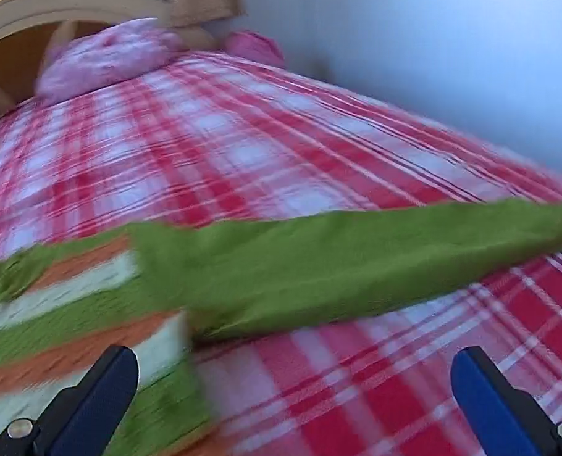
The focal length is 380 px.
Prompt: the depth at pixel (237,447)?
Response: The distance between the lens and pixel (237,447) is 18.6 centimeters.

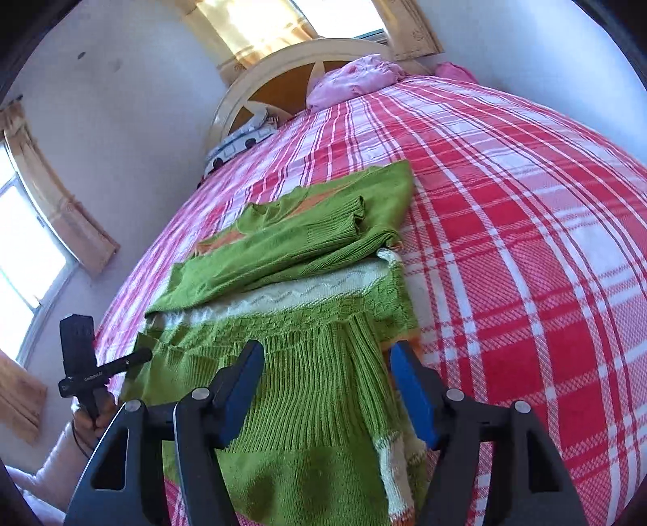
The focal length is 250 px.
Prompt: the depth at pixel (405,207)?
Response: The distance between the lens and pixel (405,207) is 22.3 centimeters.

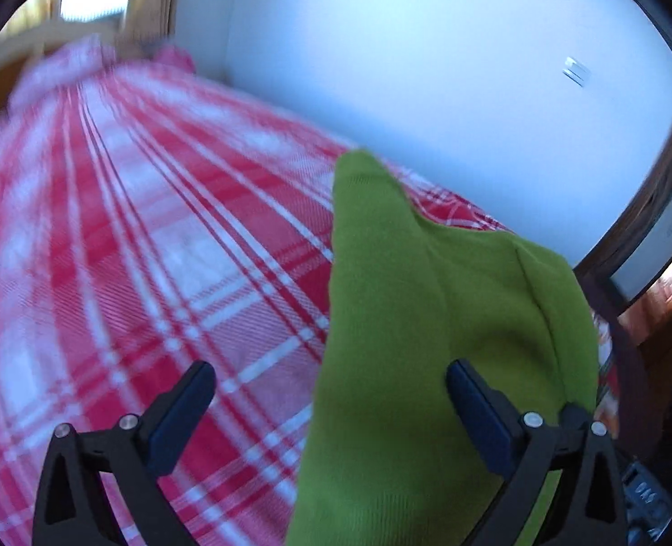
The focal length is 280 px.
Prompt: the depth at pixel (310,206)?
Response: The distance between the lens and pixel (310,206) is 23.3 centimeters.

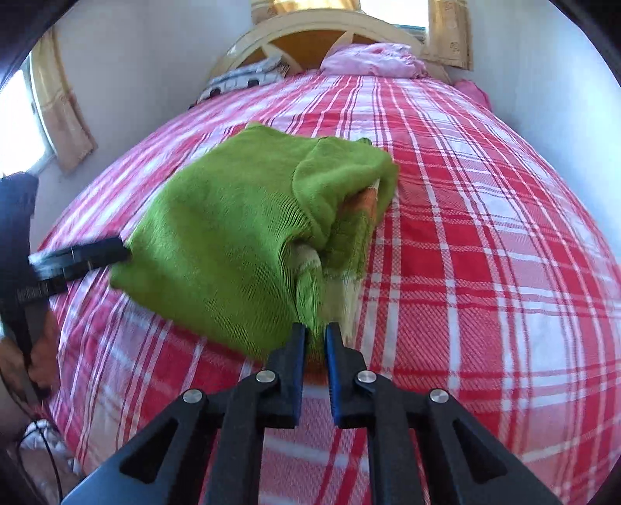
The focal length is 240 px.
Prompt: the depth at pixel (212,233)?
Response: The distance between the lens and pixel (212,233) is 15.1 centimeters.

